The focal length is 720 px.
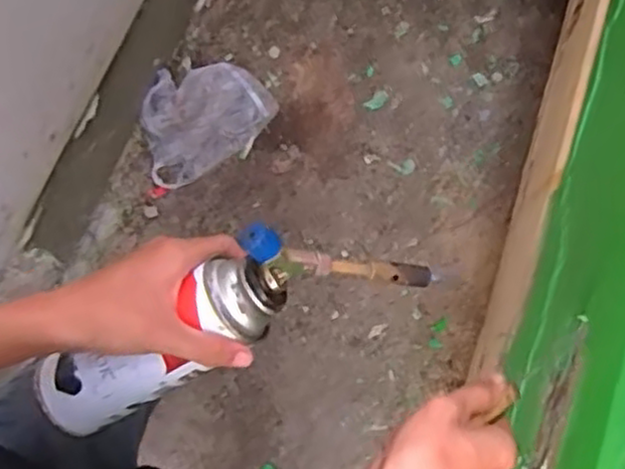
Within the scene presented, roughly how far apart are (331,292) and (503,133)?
18.22 inches

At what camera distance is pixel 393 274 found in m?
0.508

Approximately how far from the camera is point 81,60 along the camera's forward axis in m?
1.089

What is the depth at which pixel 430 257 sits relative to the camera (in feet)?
4.548

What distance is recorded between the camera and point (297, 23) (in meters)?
1.482

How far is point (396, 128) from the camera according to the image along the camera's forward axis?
142.9 cm

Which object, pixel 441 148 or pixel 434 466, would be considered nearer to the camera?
pixel 434 466

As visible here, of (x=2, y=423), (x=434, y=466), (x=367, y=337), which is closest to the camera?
(x=434, y=466)

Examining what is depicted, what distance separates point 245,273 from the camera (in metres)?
0.474

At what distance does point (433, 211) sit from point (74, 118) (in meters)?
0.672

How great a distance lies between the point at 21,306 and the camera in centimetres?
45.0

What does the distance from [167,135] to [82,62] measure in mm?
322

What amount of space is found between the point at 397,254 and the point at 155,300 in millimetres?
963

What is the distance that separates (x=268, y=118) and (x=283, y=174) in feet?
0.384

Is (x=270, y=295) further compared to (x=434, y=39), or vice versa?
(x=434, y=39)

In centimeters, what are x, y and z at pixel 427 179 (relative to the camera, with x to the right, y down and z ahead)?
(22.5, -10.7, 141.0)

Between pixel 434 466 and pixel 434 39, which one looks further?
pixel 434 39

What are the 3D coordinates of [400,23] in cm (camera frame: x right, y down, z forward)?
(17.9, -43.0, 147.3)

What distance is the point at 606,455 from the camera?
44.1cm

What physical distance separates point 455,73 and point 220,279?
1092 millimetres

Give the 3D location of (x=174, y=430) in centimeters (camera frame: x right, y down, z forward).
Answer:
(-25.0, 35.6, 133.1)

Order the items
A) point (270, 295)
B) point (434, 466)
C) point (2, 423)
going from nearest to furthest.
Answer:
point (434, 466), point (270, 295), point (2, 423)

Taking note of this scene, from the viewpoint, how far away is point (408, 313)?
4.472ft
